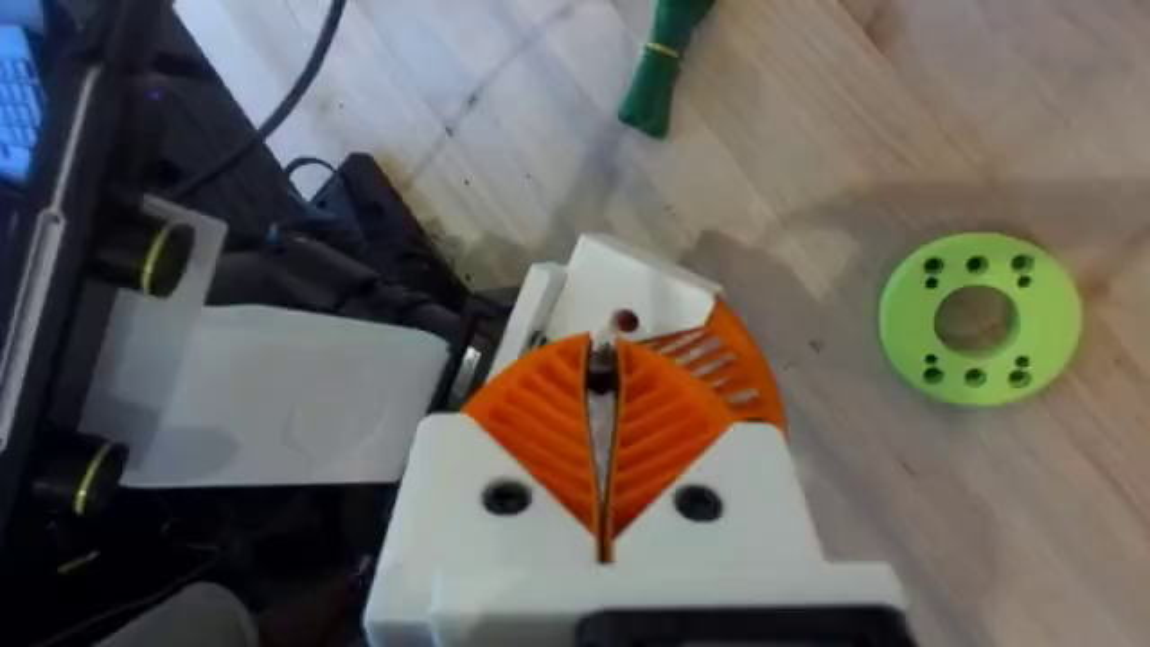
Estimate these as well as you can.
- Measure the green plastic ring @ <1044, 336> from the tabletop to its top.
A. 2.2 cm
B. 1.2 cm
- A.
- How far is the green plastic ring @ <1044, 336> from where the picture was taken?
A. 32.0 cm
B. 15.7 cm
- A.
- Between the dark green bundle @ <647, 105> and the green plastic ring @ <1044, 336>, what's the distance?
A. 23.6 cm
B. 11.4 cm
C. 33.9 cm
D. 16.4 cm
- A.
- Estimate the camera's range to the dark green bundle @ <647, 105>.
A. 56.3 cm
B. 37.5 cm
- B.
